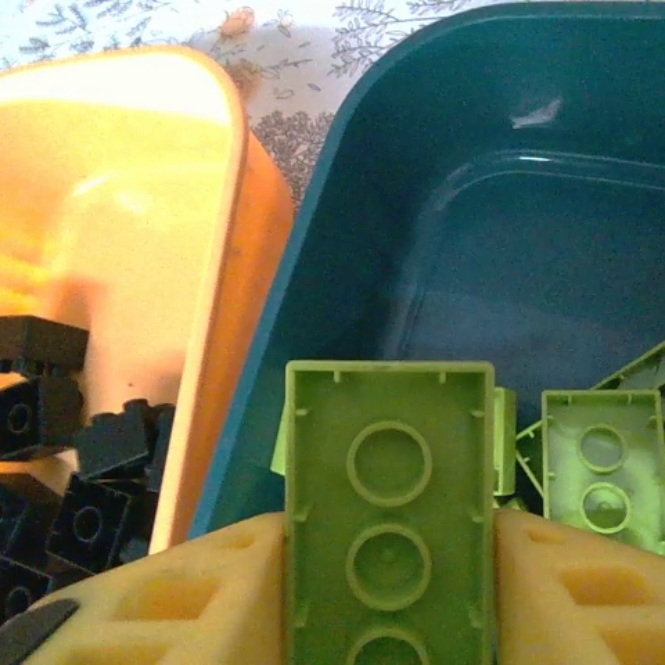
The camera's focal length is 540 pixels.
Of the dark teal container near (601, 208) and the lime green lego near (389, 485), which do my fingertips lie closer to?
The lime green lego.
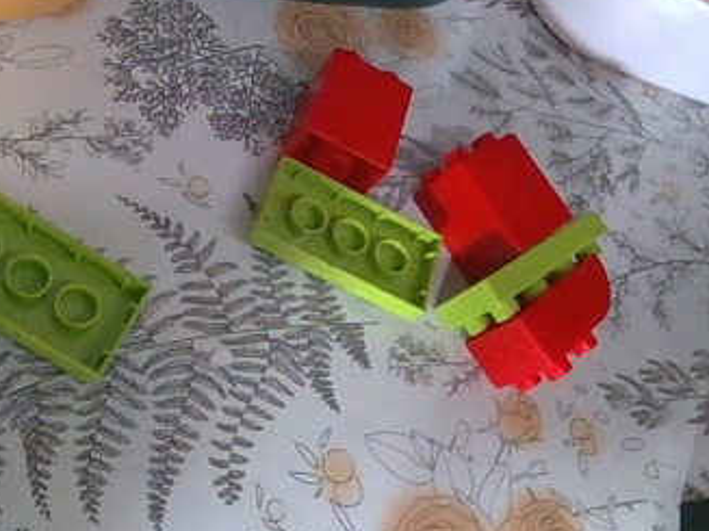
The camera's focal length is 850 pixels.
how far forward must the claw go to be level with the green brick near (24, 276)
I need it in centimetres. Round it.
About 13 cm.
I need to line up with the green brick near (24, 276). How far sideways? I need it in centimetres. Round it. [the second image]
Left by 8 cm.
